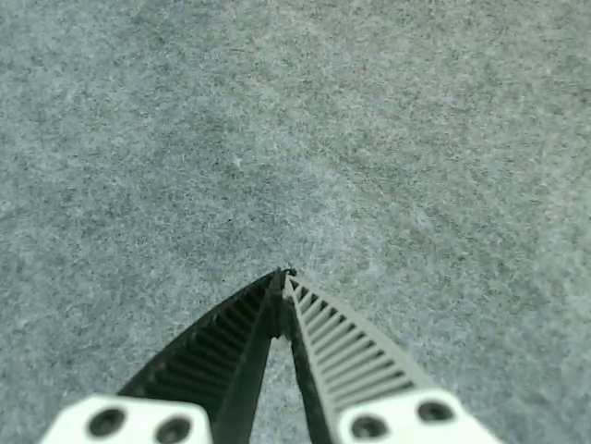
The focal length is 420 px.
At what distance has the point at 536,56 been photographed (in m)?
0.214

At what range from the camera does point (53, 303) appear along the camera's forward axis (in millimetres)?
175

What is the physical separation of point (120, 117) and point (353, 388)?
171 mm

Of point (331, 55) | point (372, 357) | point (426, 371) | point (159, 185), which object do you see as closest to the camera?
point (372, 357)

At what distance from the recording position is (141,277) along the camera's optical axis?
0.588ft

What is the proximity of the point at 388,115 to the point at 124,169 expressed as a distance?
12.7cm

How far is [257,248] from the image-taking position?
0.183m

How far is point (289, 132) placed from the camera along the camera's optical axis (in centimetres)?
19.9

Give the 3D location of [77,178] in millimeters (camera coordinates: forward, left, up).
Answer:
(191, 100, 19)

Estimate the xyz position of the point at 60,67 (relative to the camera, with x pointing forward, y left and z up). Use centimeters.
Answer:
(20.8, 11.7, 7.7)

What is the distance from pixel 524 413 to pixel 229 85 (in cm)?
19.3

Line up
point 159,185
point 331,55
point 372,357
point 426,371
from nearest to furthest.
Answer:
point 372,357
point 426,371
point 159,185
point 331,55

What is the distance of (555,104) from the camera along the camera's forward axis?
0.675ft

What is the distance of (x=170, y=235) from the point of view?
18.4cm

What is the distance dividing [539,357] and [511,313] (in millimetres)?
20

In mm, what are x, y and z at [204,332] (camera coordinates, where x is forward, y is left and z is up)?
(100, 22, -27)

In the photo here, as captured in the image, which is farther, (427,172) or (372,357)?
(427,172)

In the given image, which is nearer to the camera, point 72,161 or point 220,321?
point 220,321

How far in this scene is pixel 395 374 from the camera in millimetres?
87

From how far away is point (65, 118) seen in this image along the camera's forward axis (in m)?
0.200

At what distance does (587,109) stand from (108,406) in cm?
23.7

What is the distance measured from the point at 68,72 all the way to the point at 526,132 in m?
0.225
